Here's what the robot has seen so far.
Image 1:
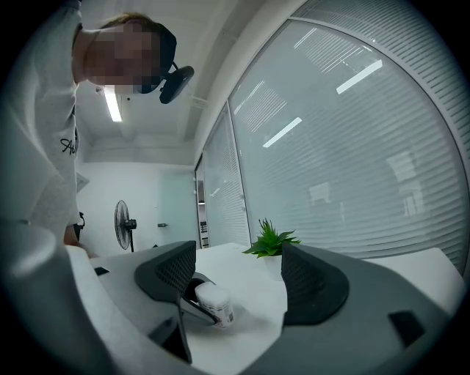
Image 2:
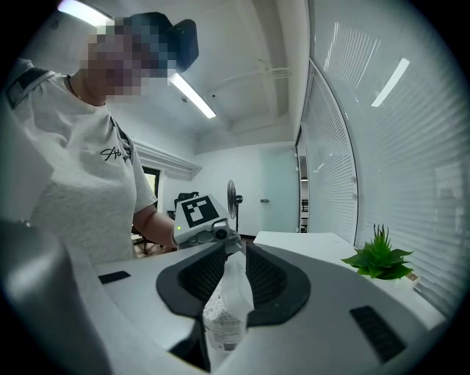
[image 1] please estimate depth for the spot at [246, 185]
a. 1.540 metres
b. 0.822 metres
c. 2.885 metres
b.
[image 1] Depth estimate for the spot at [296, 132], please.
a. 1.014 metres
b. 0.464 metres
b.
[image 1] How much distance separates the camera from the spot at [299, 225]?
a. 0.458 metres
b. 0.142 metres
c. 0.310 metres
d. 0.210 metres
a.
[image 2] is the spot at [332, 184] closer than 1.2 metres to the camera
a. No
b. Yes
b.
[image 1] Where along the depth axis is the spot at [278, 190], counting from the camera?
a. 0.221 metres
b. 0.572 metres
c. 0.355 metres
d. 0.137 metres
b.
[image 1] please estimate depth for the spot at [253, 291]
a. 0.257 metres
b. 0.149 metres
a.
